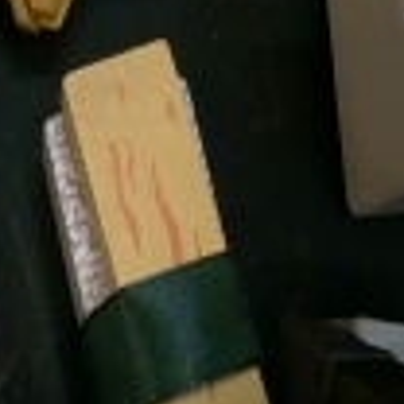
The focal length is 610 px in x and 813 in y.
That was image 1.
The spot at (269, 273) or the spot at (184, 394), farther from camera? spot at (269, 273)
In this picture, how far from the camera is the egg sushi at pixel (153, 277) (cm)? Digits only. 12.6
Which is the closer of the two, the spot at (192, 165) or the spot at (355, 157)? spot at (192, 165)
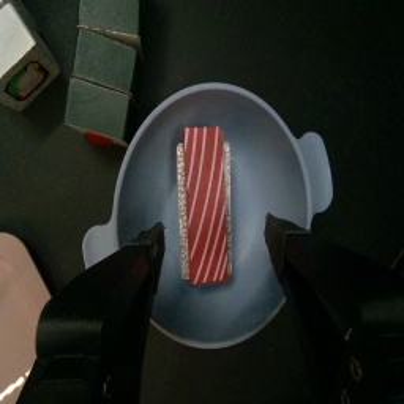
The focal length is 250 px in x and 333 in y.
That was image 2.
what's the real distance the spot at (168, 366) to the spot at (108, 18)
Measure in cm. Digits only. 17.7
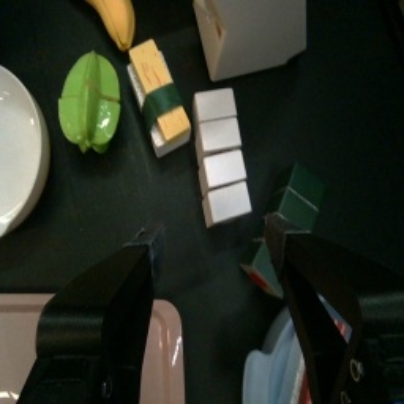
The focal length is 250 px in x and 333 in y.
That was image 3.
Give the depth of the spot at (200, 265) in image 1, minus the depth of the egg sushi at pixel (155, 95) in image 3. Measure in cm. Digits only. -9.1
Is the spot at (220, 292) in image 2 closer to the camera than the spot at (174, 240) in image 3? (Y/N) Y
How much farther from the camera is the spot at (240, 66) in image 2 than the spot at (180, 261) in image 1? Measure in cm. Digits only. 5.5
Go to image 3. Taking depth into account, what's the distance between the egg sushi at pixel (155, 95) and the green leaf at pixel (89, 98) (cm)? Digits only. 5.5
